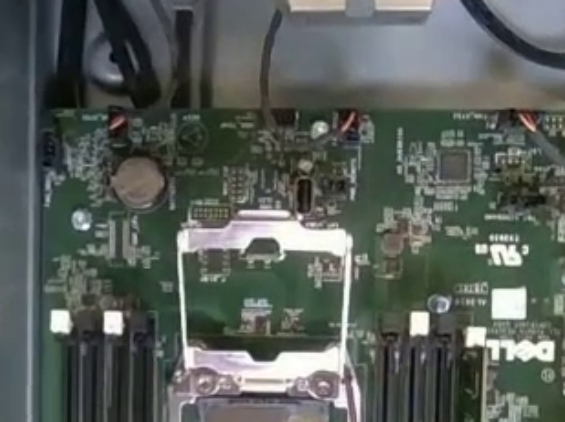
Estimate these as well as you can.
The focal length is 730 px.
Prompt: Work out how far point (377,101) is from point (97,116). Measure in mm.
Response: 113

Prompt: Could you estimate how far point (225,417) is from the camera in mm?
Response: 276

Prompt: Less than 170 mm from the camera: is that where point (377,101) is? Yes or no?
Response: No

